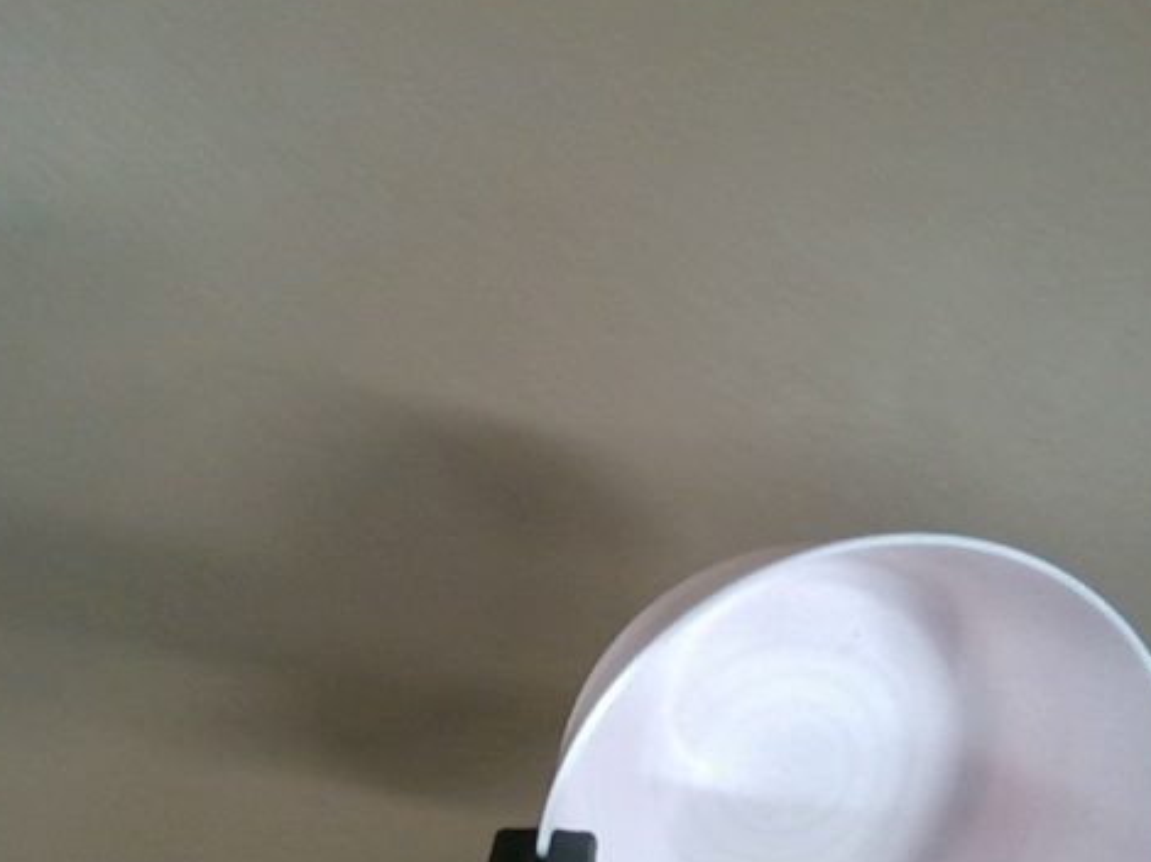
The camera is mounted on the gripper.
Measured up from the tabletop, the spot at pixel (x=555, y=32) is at 0.0 centimeters.
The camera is 27.8 centimeters above the tabletop.
